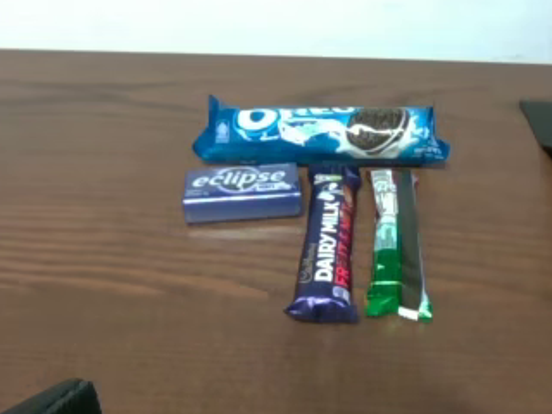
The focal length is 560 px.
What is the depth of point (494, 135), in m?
0.49
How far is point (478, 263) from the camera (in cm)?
36.1
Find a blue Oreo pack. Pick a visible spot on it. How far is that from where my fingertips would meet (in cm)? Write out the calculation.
Where the fingertips would meet: at (349, 411), depth: about 9.5 cm
Blue Oreo pack: at (306, 135), depth: about 41.0 cm
Forward = object depth - fingertip depth = 41.0 - 9.5 = 31.5 cm
Right of the fingertips: about -3.5 cm
Down from the fingertips: about -9.1 cm
Distance = sqrt(forward^2 + right^2 + down^2) = sqrt(31.5^2 + (-3.5)^2 + (-9.1)^2) = 33.0 cm
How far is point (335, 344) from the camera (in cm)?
30.6
